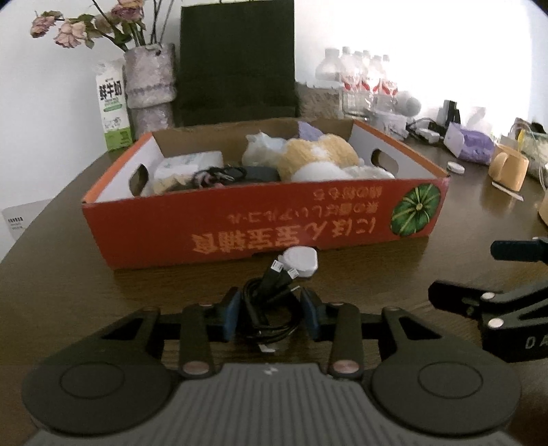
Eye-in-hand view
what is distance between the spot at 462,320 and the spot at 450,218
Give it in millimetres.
About 168 mm.
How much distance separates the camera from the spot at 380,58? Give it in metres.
About 0.544 m.
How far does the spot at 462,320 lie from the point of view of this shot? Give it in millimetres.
About 154 mm.
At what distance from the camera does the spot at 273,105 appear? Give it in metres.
About 0.524 m.
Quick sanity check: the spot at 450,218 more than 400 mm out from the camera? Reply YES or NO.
NO.
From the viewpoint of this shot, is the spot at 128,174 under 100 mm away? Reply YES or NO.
NO.
